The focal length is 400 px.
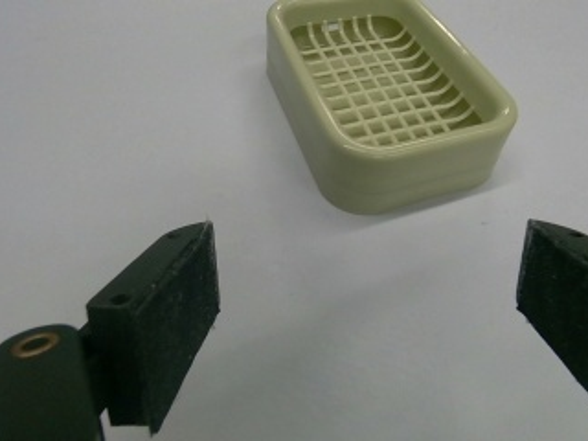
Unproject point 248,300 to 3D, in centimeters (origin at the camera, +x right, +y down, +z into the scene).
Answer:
(-1.6, 2.9, 14.6)

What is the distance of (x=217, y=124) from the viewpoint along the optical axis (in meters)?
0.199

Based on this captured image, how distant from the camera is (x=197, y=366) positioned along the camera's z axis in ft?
0.435

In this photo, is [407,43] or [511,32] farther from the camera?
[511,32]

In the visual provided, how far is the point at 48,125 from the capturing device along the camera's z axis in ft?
0.652

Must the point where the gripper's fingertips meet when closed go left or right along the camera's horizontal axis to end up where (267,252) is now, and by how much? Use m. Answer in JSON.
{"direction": "left", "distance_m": 0.029}

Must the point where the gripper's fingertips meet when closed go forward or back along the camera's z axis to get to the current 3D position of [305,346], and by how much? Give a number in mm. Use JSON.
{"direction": "forward", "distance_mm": 23}

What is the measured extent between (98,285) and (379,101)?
145mm

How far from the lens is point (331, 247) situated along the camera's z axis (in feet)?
0.518

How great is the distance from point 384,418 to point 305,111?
0.120 metres

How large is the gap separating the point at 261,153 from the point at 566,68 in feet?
0.639

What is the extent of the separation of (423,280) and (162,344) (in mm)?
105

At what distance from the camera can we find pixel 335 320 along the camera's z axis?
140 millimetres

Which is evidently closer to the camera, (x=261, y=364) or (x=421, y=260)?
(x=261, y=364)

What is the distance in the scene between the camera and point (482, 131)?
0.496 feet

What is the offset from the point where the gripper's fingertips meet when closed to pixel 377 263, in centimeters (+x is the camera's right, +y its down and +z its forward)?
(1.3, 0.9, 4.1)

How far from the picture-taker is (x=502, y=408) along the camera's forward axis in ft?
0.399

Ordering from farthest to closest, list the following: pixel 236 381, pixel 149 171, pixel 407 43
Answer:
pixel 407 43 > pixel 149 171 > pixel 236 381

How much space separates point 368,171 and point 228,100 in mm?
97

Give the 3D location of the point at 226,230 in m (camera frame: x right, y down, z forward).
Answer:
(-0.027, 0.004, 0.163)

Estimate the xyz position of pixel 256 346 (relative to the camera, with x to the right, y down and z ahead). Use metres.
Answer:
(-0.012, 0.042, 0.136)

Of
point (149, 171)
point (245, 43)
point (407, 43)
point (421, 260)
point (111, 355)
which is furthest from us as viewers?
point (245, 43)

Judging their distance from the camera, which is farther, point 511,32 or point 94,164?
point 511,32

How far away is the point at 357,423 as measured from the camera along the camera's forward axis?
0.121 meters

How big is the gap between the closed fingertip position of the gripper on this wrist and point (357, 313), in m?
0.039

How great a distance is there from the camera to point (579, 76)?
0.224 meters
